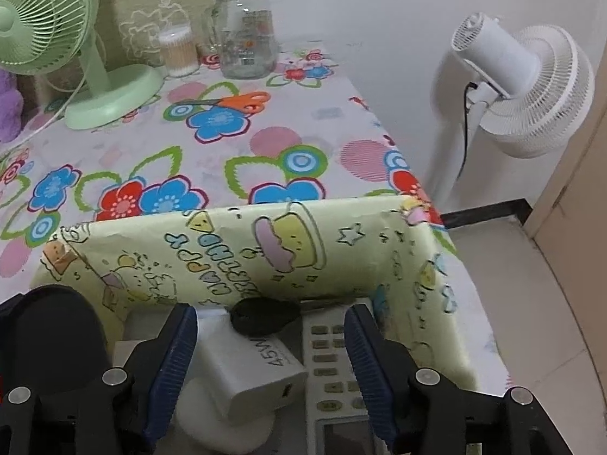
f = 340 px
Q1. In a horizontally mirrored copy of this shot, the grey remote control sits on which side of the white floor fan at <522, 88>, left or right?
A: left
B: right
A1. B

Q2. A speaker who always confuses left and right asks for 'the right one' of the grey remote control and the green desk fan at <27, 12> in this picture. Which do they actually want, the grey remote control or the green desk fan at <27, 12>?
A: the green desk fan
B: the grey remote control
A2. A

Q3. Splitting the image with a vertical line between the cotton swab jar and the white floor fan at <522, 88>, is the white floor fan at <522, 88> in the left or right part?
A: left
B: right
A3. B

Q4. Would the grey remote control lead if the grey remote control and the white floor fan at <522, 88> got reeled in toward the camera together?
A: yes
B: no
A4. A

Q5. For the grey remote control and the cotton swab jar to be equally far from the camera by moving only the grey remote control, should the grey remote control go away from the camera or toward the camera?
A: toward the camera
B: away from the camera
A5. B

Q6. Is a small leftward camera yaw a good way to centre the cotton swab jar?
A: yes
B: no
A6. A

